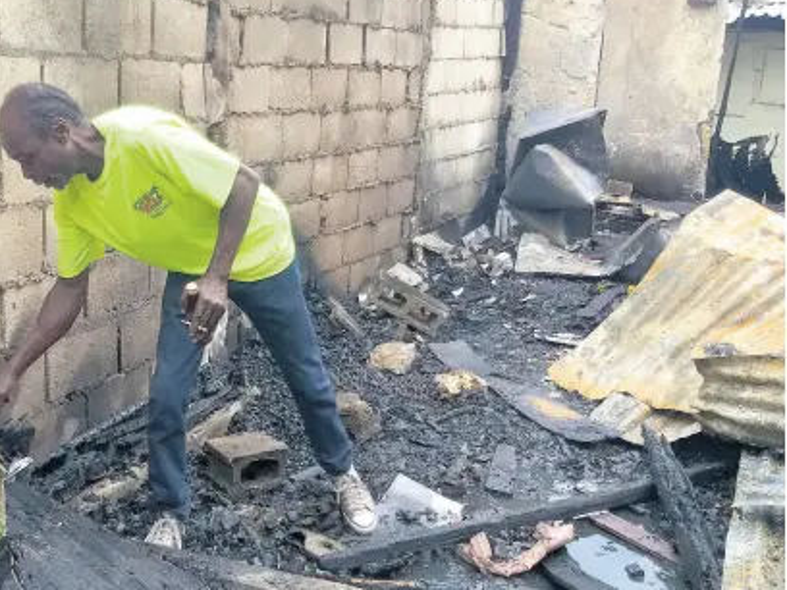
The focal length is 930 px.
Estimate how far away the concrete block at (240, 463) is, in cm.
398.4
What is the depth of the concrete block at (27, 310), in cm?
368.8
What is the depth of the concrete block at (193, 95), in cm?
456.8
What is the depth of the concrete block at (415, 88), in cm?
717.2
